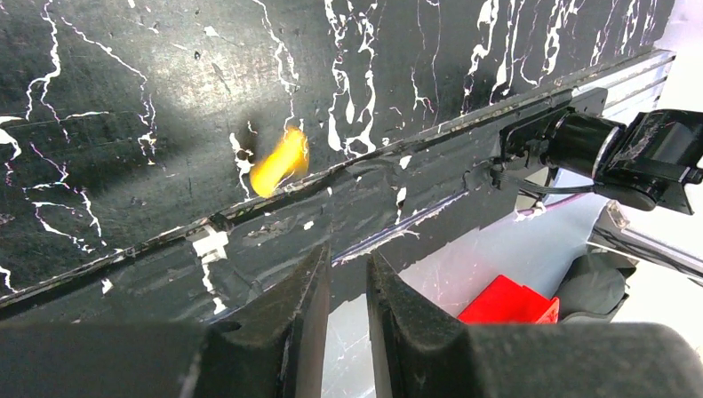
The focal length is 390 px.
nearest to cam (the spot at (286, 167)|the spot at (339, 178)): The spot at (286, 167).
3D distance between the spot at (642, 78) and the spot at (339, 178): 50.3 centimeters.
the spot at (327, 17) depth (from camera): 22.1 centimeters.
the spot at (45, 15) / the spot at (286, 167) distance: 12.1 centimeters.
the spot at (642, 78) vs the spot at (23, 310) closest: The spot at (23, 310).
the spot at (218, 52) z distance from camera: 19.3 centimeters.
the spot at (23, 310) to the spot at (218, 52) straight line: 16.2 centimeters.
